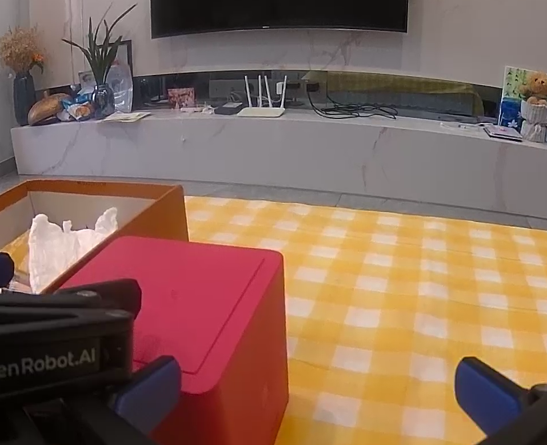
- For this photo, is the spot at (540, 144) or the spot at (31, 242) closer to the camera?
- the spot at (31, 242)
- depth from camera for the spot at (170, 91)
- ~2015 millimeters
- By how much does the camera's distance to the spot at (418, 239) exceed its distance to the spot at (294, 308)?
- ~109 millimeters
- Tell which is farther away: the spot at (426, 18) or the spot at (456, 438).
- the spot at (426, 18)
